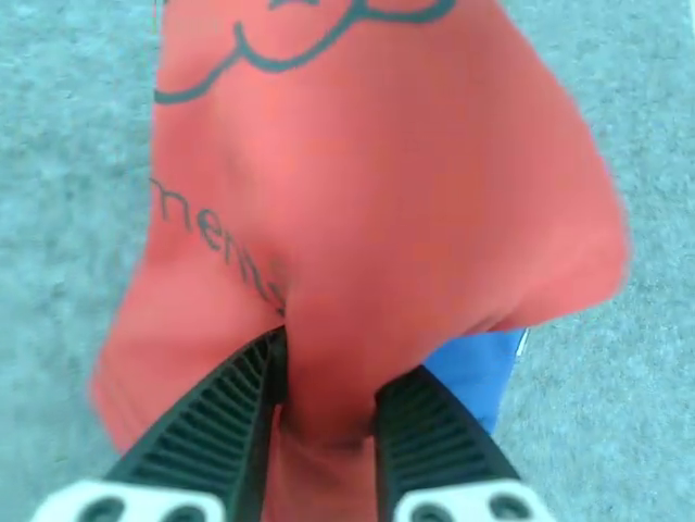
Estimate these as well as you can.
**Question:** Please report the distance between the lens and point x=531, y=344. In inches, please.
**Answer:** Approximately 12.6 inches

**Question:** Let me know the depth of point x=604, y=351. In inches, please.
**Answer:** Approximately 13.3 inches

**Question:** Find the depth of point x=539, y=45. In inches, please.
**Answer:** Approximately 13.2 inches

